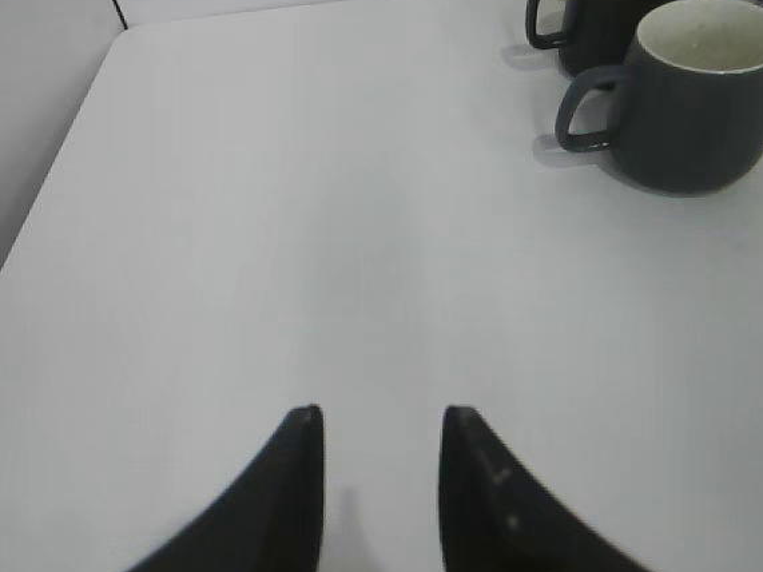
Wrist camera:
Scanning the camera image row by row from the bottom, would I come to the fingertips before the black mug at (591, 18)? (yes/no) yes
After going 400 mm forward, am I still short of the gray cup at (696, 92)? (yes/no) no
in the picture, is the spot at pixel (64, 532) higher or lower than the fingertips lower
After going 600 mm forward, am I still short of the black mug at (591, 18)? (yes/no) no
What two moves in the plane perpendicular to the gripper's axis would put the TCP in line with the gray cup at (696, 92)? 16.6 cm to the right; 4.3 cm up
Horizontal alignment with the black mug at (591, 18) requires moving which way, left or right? right
